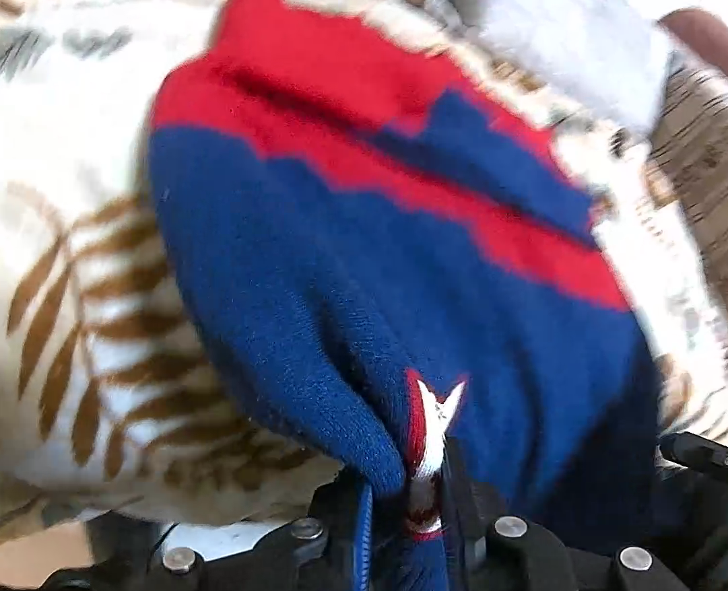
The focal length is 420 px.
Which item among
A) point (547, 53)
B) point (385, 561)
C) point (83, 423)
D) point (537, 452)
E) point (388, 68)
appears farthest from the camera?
point (547, 53)

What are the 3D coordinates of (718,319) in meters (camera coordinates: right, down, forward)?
(0.590, 0.020, 0.503)

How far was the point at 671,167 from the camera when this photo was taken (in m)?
0.700

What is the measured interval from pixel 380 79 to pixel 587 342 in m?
0.236

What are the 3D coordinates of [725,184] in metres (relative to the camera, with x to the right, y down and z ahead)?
(0.707, -0.253, 0.568)

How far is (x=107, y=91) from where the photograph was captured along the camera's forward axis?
0.558 feet

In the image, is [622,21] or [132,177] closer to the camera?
[132,177]

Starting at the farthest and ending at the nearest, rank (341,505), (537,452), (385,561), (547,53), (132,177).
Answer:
(547,53) → (537,452) → (132,177) → (385,561) → (341,505)

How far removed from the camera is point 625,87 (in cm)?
63.9

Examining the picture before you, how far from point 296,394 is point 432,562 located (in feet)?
0.222

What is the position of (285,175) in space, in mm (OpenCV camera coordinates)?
(-38, -58, 191)

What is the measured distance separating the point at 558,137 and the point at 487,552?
0.584 meters

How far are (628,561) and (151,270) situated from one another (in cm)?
17.3

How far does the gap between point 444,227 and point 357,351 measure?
14.6cm

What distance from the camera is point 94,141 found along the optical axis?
15.2cm

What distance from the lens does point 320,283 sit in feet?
0.358

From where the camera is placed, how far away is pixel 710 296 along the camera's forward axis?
53.7 cm

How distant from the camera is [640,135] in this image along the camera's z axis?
2.321ft

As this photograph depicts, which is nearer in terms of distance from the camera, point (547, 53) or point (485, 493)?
point (485, 493)

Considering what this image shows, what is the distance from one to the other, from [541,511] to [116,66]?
386 mm

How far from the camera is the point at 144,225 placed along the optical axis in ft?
0.497

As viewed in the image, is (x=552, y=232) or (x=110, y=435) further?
(x=552, y=232)

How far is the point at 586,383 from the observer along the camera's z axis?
9.33 inches
